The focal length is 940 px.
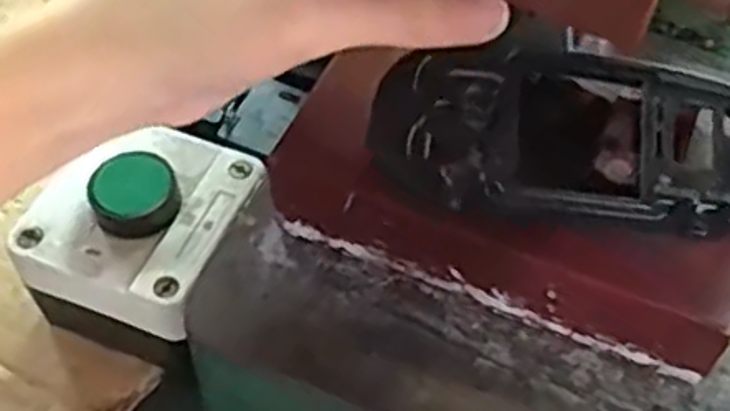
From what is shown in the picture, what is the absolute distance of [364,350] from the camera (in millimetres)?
287

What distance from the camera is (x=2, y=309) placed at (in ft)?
1.177

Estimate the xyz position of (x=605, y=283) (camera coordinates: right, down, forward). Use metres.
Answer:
(0.070, 0.023, 0.268)

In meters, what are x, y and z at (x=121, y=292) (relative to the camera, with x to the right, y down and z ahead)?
(-0.078, 0.028, 0.304)

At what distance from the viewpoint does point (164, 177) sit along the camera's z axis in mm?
321

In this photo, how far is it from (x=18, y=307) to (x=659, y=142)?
24.0 cm

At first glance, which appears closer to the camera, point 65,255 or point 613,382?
point 613,382

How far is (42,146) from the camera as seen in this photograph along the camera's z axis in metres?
0.257

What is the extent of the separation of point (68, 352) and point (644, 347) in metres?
0.206

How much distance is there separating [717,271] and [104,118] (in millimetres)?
174

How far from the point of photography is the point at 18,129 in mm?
251

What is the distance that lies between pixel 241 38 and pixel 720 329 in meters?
0.150

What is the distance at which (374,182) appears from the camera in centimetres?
27.5

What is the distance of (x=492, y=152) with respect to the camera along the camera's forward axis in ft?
0.868

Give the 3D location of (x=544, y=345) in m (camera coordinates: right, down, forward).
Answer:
(0.056, 0.044, 0.289)

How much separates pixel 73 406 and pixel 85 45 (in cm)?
14.9

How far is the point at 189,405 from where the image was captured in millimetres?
343

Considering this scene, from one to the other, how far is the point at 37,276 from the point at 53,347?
1.87 inches

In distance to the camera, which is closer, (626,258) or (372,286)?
(626,258)

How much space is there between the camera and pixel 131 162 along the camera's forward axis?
32.2 centimetres
